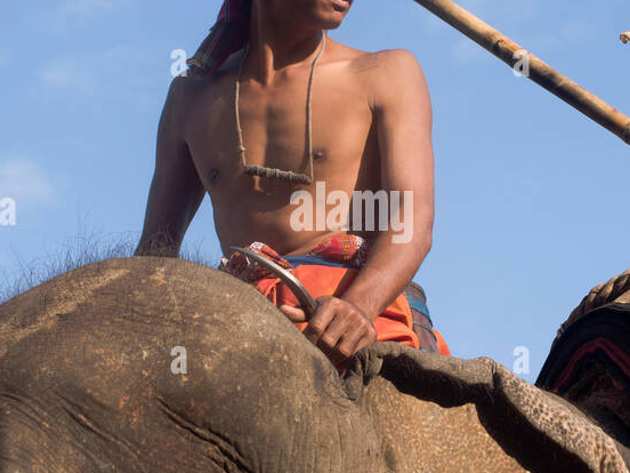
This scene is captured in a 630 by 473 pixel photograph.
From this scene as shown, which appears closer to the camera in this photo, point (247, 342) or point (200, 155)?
point (247, 342)

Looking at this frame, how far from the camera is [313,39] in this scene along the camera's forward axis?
3315mm

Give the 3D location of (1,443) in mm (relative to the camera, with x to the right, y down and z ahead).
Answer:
(-409, 271, 1671)

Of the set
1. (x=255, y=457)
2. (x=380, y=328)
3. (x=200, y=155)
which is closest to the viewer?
(x=255, y=457)

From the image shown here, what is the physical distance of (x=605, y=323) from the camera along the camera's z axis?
2.90 m

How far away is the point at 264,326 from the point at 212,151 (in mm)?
1617

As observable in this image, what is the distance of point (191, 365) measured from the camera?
1789 mm

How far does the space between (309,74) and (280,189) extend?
0.30 meters

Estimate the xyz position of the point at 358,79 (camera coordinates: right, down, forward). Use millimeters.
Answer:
(111, -396, 3223)

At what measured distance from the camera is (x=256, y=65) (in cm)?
336

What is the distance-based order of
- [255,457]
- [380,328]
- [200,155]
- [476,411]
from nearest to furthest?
[255,457], [476,411], [380,328], [200,155]

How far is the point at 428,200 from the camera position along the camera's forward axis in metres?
3.07

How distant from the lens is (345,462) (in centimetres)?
184

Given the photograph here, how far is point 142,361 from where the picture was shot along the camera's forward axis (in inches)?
70.7

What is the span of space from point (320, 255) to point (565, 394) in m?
0.68

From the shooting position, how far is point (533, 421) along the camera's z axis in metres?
2.06

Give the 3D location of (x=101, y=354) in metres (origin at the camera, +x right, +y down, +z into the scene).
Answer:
(-0.30, 0.17, 1.79)

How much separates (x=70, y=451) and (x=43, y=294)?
303mm

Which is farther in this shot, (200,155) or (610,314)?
(200,155)

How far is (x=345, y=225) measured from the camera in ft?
10.3

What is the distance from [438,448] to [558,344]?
1147 mm

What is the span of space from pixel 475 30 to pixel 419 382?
8.81 ft

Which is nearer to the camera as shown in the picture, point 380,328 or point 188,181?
point 380,328
